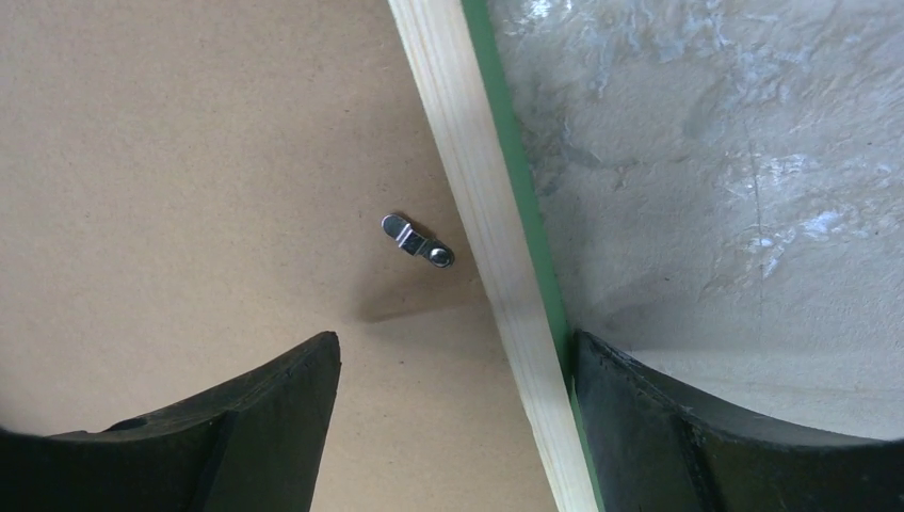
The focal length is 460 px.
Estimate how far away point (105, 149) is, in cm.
16.8
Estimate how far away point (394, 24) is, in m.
0.118
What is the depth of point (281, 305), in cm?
18.1
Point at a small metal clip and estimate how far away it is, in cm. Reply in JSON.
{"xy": [416, 244], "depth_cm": 14.7}
